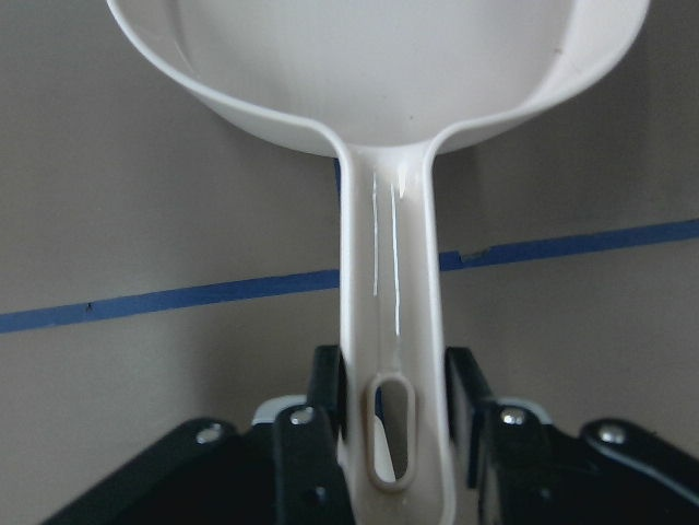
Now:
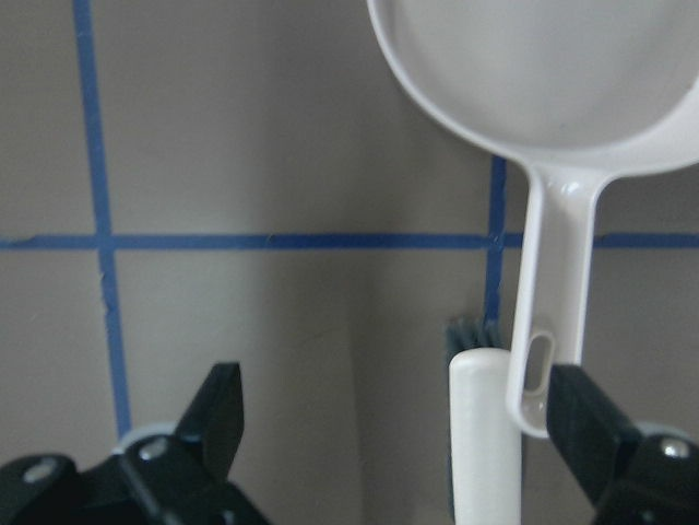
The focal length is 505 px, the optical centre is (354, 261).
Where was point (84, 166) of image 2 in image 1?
out of view
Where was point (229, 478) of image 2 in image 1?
out of view
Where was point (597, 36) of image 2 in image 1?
[436, 29]
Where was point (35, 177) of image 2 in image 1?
out of view
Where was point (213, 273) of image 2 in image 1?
[24, 359]
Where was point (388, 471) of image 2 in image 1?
out of view
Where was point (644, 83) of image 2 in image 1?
[499, 73]
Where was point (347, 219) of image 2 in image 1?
[178, 272]
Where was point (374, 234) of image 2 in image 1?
[212, 286]
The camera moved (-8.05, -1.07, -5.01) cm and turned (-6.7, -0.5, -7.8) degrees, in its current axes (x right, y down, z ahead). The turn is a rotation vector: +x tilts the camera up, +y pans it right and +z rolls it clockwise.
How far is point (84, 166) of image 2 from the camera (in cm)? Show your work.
Match in image 1: out of view, so can't triangulate
Estimated depth: about 29.4 cm
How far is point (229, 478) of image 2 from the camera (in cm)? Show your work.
Match in image 1: out of view, so can't triangulate
Estimated depth: about 32.0 cm
